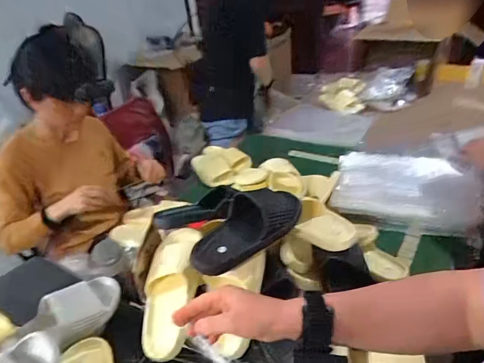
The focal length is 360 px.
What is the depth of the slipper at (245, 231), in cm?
70.8
